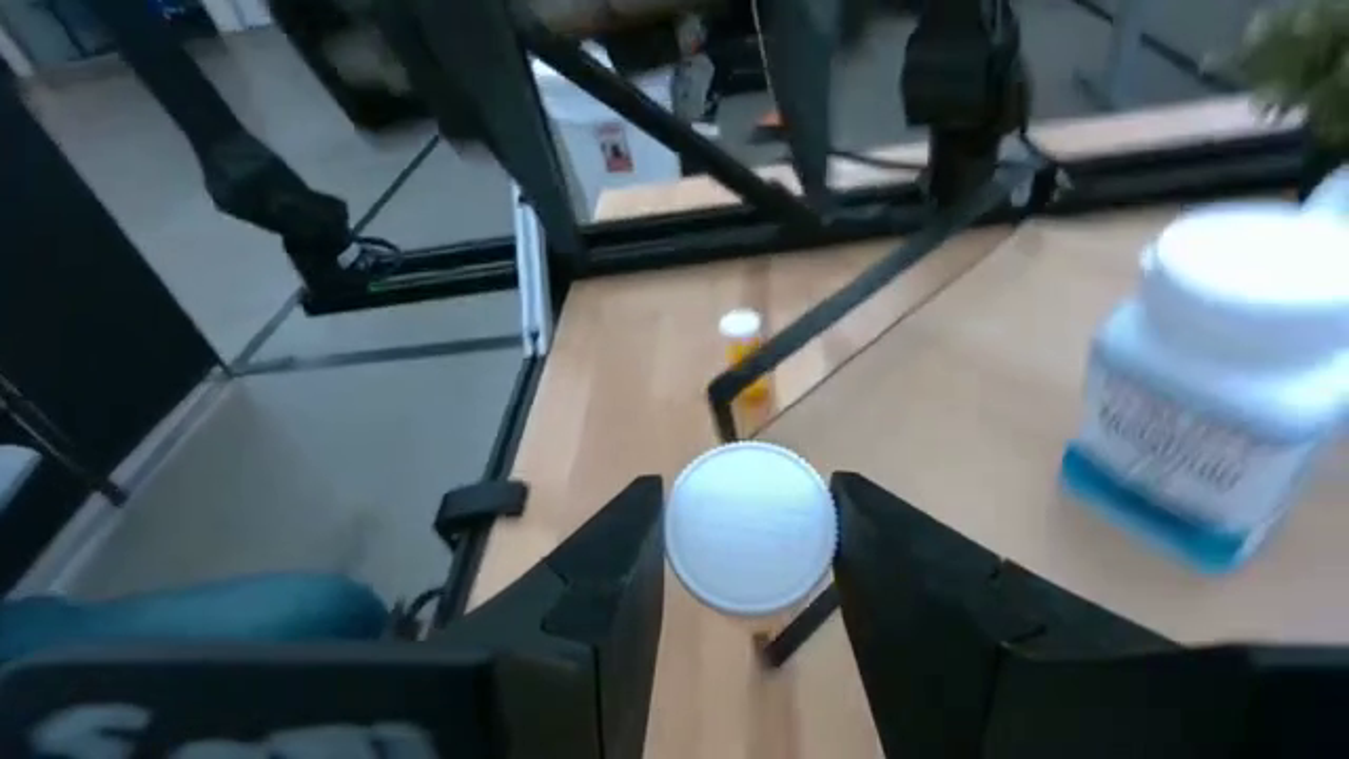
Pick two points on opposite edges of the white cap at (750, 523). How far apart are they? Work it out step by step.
Real size ≈ 2.5 cm
Edge pixels: (750, 443), (750, 614)
Size in pixels = 614 - 443 = 171 px
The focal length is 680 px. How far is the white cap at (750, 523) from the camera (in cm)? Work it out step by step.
Distance from the camera = focal length · real size / size in pixels = 680 · 2.5 / 171 = 9.9 cm
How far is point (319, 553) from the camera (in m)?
1.588
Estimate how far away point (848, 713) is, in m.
0.305
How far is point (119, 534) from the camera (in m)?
1.763
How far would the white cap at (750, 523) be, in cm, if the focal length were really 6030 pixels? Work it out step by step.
Distance from the camera = focal length · real size / size in pixels = 6030 · 2.5 / 171 = 88.2 cm
